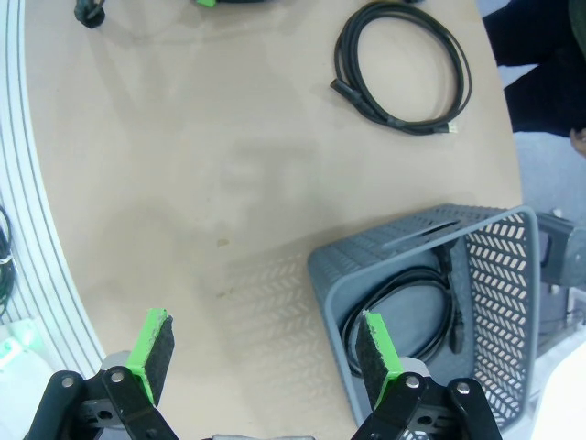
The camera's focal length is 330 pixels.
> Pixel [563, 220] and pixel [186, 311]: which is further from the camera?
pixel [563, 220]
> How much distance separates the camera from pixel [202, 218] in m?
0.341
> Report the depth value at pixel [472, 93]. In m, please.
0.362
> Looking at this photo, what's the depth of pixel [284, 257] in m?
0.360
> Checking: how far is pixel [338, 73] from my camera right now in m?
0.335
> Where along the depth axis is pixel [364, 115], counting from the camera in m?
0.342
